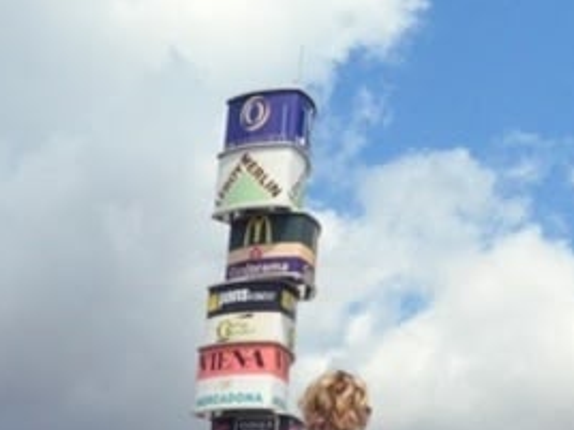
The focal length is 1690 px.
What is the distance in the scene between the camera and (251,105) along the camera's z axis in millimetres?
63468

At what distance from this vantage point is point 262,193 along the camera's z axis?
6155 cm

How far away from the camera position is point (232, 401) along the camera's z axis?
59.2 m

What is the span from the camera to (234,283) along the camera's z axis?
201 feet

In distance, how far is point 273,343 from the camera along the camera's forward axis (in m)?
59.8

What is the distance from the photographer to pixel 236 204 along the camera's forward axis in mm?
61950
